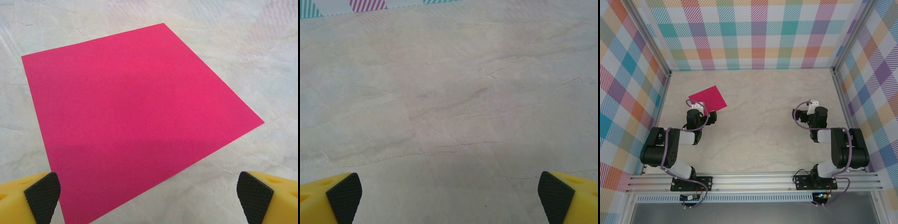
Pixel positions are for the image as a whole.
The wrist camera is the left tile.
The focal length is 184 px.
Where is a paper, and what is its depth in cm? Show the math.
Location: (135, 116)
Opposite edges: (44, 142), (233, 91)
Span in pixels = sqrt((233 - 44)**2 + (142 - 91)**2) = 196 px
Physical span ~ 19.1 cm
Depth = focal length * physical span / span in pixels = 184 * 19.1 / 196 = 17.9 cm
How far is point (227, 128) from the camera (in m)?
0.17
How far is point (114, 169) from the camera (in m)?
0.14
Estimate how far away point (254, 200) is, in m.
0.08
